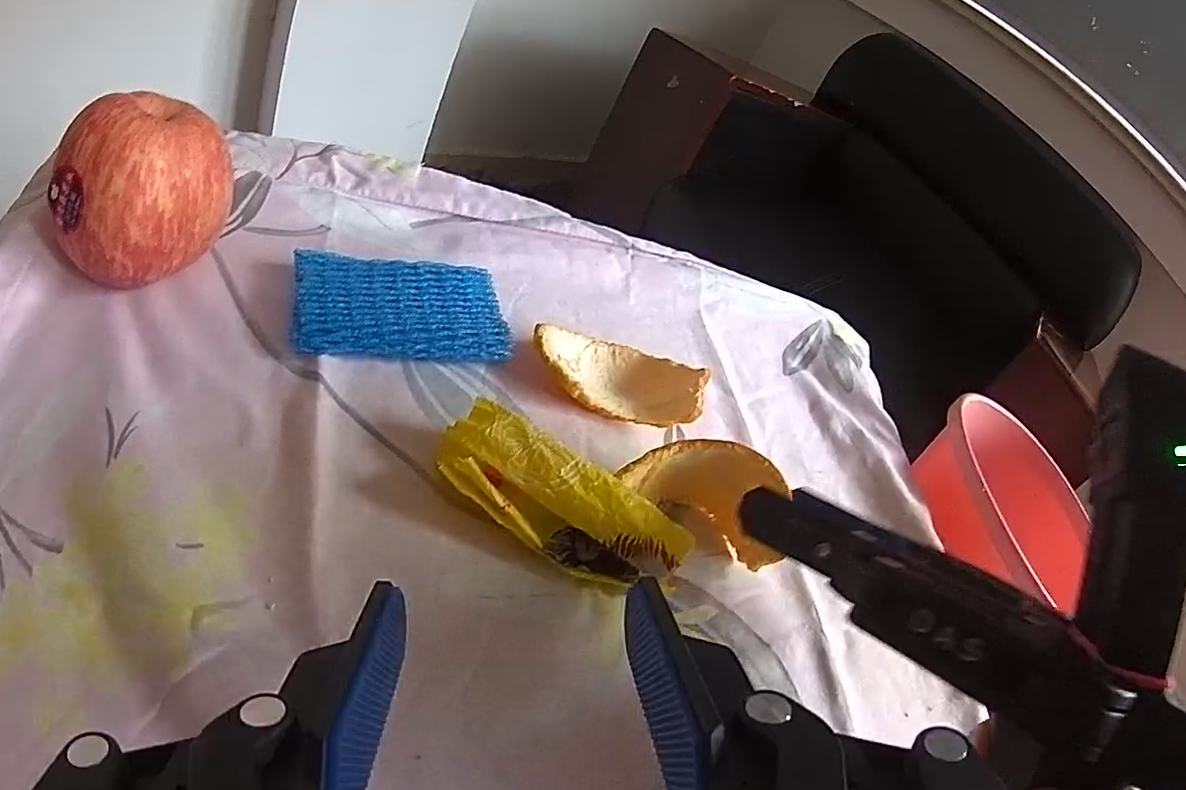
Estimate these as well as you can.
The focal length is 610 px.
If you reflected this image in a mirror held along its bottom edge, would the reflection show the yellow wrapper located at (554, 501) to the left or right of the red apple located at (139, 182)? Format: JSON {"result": "right"}
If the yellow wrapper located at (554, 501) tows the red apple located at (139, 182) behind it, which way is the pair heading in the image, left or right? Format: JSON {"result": "right"}
